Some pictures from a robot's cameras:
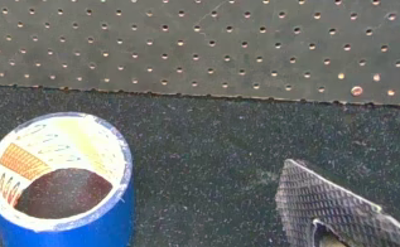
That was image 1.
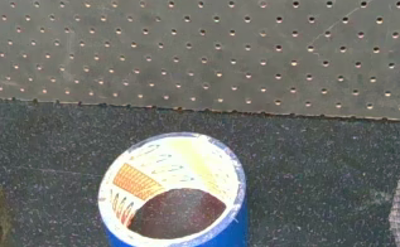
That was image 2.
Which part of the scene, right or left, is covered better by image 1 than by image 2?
right
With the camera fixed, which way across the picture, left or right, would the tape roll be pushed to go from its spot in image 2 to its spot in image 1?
left
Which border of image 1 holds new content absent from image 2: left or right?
right
